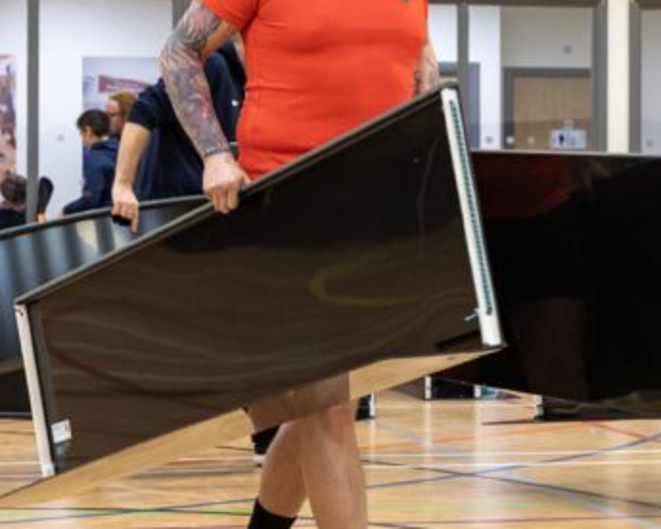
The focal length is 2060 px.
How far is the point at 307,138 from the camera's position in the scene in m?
4.23

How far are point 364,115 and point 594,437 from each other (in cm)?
489

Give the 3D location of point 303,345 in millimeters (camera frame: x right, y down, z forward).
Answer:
(-50, 154, 3914)

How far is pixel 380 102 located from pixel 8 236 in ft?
8.35

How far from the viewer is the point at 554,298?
471 cm

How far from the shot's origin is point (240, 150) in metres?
4.37

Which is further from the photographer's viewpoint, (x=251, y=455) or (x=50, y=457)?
(x=251, y=455)

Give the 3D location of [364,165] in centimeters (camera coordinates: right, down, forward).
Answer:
(6, -18, 387)

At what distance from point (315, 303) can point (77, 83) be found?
11.6 meters

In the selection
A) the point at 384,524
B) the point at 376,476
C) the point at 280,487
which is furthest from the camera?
the point at 376,476

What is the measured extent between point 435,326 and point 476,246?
0.16 metres

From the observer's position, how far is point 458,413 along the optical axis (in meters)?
10.3

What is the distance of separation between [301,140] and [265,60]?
189 mm

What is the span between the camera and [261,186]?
13.1 ft

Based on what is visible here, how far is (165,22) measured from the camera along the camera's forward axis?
1514 centimetres

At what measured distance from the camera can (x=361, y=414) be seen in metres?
9.68

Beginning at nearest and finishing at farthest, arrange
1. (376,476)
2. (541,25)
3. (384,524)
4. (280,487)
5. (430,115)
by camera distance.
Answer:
(430,115), (280,487), (384,524), (376,476), (541,25)

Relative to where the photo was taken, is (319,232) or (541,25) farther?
(541,25)

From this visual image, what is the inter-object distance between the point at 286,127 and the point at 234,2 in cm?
28

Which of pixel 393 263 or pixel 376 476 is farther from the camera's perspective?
pixel 376 476

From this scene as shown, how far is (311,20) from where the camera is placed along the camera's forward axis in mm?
4206

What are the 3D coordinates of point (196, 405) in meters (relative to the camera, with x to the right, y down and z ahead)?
(-0.26, 0.28, 4.07)

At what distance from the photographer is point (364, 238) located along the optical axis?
387 centimetres
